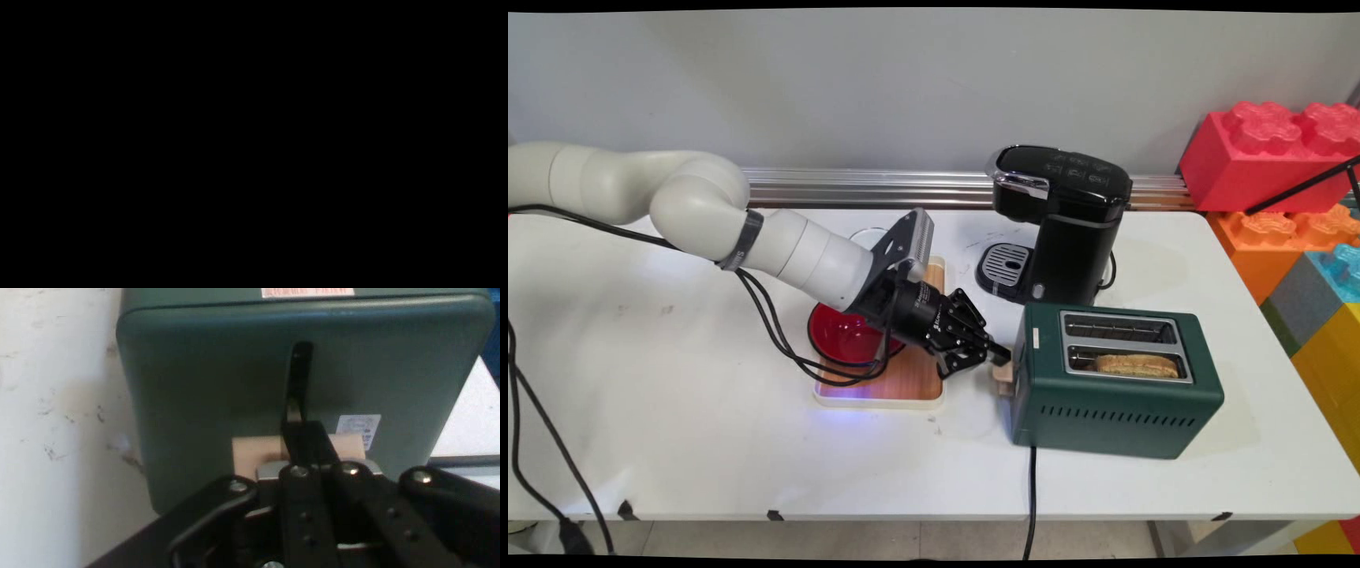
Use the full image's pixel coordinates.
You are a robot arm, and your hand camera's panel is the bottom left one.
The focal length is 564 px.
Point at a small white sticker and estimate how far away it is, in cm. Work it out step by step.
Position in the image: (308, 289)
Endpoints: (261, 292), (353, 288)
Size in the image = √((353 − 261)² + (292 − 288)²) = 92 px
Real size ≈ 3.0 cm
Distance from the camera = focal length × real size / size in the image = 564 × 3.0 / 92 = 18.4 cm
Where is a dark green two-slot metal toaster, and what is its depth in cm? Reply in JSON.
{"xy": [294, 314], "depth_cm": 18.4}
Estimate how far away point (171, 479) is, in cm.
26.2
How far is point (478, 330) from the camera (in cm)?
18.8
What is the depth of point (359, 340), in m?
0.189
